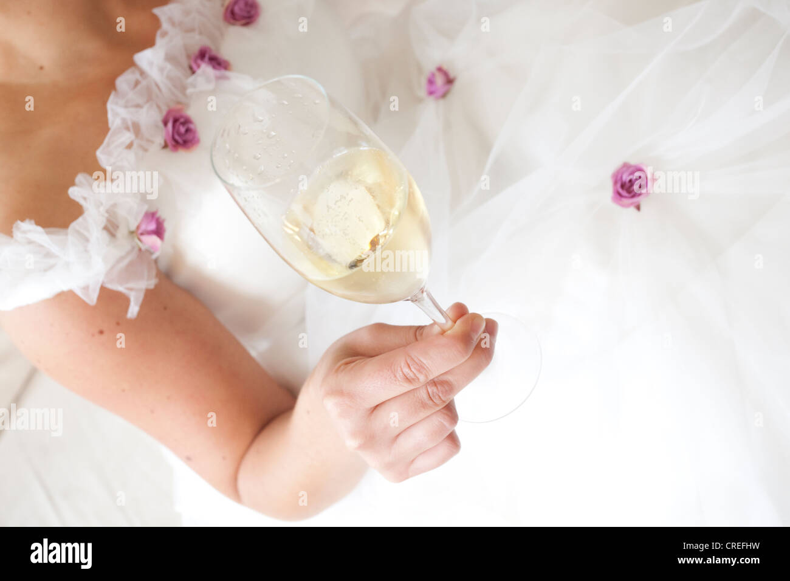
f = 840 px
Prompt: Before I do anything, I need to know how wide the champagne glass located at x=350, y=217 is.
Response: About 6.9 centimeters, judging by the image.

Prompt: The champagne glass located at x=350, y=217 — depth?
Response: I'd say 39.1 centimeters.

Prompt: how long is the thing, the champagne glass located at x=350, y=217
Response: Around 19.5 centimeters long.

